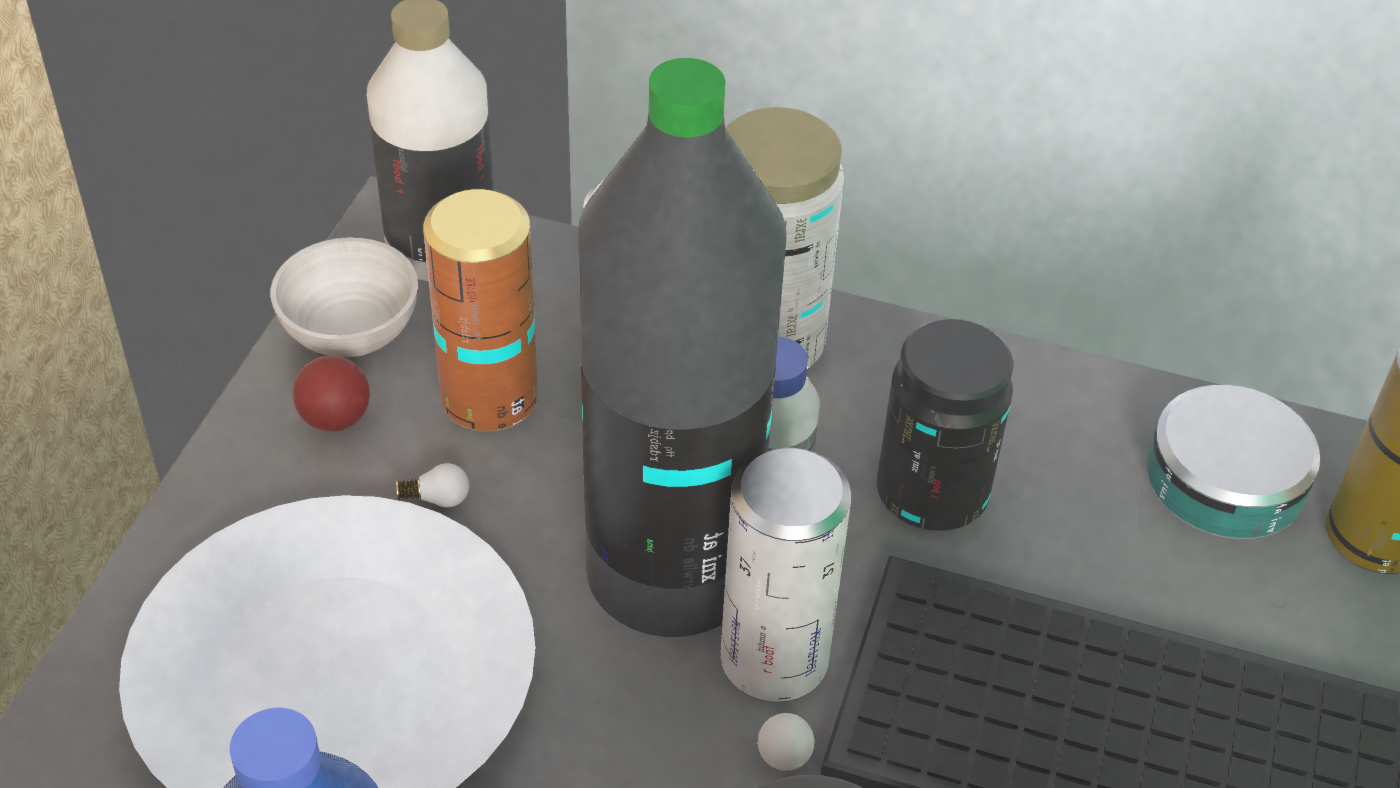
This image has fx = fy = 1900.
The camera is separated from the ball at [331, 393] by 100.0 cm.
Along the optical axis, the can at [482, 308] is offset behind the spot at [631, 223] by 18.9 cm.
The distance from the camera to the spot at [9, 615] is 134.2 cm.
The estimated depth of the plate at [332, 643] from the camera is 93.0 cm.
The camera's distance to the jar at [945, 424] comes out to 92.9 cm.
